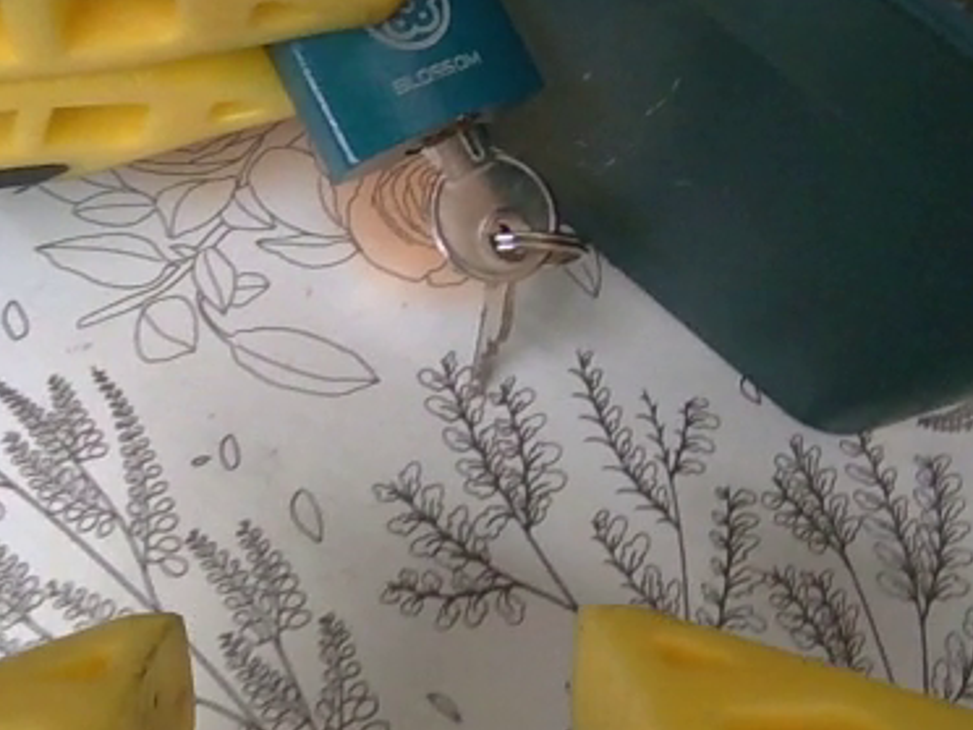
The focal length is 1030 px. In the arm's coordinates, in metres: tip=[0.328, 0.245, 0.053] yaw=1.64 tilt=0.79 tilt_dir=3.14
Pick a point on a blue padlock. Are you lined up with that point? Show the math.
Blue padlock: pixel (430, 82)
Where the gripper would land if lowered vertically: (359, 655)
Error right in the image ≈ 0.005 m
Error up in the image ≈ 0.053 m
Image right, in the arm's axes = (cos(yaw), sin(yaw)) = (cos(1.64), sin(1.64)) = (-0.069, 0.998)
Image up, in the arm's axes = (-sin(yaw), cos(yaw)) = (-0.998, -0.069)
Move = error right × image right + error up × image up = 0.005 × (-0.069, 0.998) + 0.053 × (-0.998, -0.069) = (-0.053, 0.001) m
Target = tip + move = (0.328, 0.245) + (-0.053, 0.001) = (0.275, 0.246) m
Length of the move = √((-0.053)² + 0.001²) = 0.053 m
Lined up (within 0.02 m)? 0.053 ≥ 0.02, so no
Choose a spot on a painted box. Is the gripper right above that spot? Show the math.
Painted box: pixel (783, 87)
Where the gripper would land if lowered vertically: (359, 655)
Error right in the image ≈ 0.038 m
Error up in the image ≈ 0.050 m
Image right, in the arm's axes = (cos(yaw), sin(yaw)) = (cos(1.64), sin(1.64)) = (-0.069, 0.998)
Image up, in the arm's axes = (-sin(yaw), cos(yaw)) = (-0.998, -0.069)
Move = error right × image right + error up × image up = 0.038 × (-0.069, 0.998) + 0.050 × (-0.998, -0.069) = (-0.053, 0.034) m
Target = tip + move = (0.328, 0.245) + (-0.053, 0.034) = (0.275, 0.279) m
Length of the move = √((-0.053)² + 0.034²) = 0.063 m
Lined up (within 0.02 m)? 0.063 ≥ 0.02, so no
